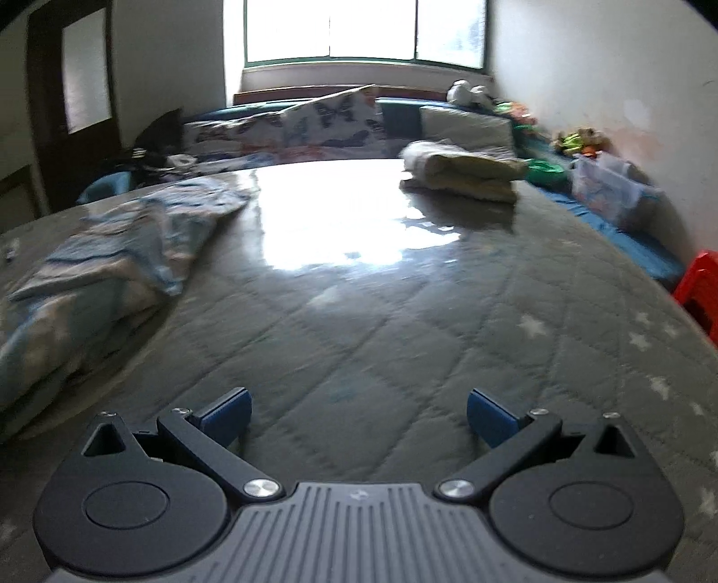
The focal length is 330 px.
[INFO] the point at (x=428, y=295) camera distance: 20 centimeters
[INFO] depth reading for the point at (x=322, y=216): 29 centimeters
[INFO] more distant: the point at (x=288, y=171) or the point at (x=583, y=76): the point at (x=583, y=76)
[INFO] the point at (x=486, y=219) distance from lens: 29 centimeters
